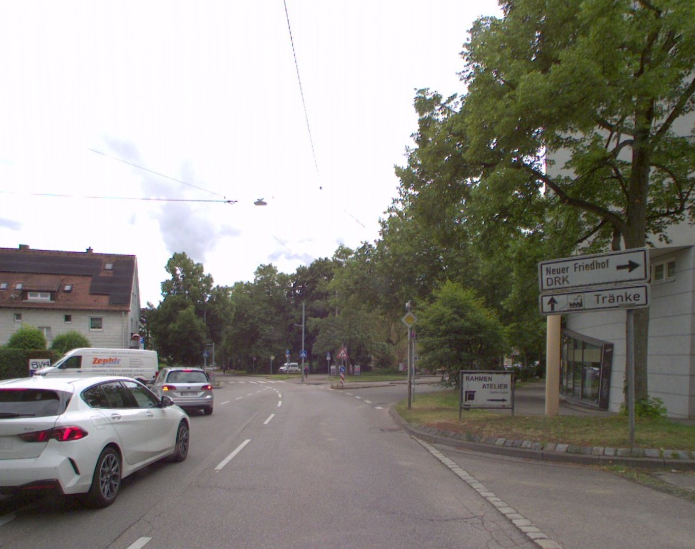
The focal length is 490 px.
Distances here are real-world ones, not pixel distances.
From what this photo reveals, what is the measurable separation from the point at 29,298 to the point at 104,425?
4353cm

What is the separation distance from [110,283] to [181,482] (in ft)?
141

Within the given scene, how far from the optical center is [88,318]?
4206 centimetres

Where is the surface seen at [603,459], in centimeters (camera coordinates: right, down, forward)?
(367, 262, 688)

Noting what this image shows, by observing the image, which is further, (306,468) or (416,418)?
(416,418)

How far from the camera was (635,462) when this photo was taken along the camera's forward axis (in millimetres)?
6662

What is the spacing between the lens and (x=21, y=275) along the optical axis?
42.8 meters

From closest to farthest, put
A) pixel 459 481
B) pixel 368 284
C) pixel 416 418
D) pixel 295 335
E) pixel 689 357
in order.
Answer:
pixel 459 481
pixel 416 418
pixel 689 357
pixel 368 284
pixel 295 335

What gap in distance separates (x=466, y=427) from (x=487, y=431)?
52 centimetres

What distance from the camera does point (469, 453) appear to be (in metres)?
7.93

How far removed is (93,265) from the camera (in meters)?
45.1

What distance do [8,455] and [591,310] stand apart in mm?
7838

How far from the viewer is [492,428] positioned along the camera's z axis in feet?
30.1

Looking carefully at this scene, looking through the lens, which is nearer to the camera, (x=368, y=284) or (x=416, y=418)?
(x=416, y=418)

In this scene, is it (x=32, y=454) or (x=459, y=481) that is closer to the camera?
(x=32, y=454)

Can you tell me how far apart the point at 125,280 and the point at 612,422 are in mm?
44428

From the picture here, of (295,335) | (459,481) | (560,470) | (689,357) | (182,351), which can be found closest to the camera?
(459,481)

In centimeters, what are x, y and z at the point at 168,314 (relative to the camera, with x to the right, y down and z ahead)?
(-1804, 405, 4850)

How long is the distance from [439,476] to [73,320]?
43254 mm

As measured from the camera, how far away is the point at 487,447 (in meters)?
8.10

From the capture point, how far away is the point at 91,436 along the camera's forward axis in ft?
15.8

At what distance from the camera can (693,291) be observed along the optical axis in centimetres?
1463

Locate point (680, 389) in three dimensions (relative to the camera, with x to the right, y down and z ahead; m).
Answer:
(9.80, 3.40, 14.59)
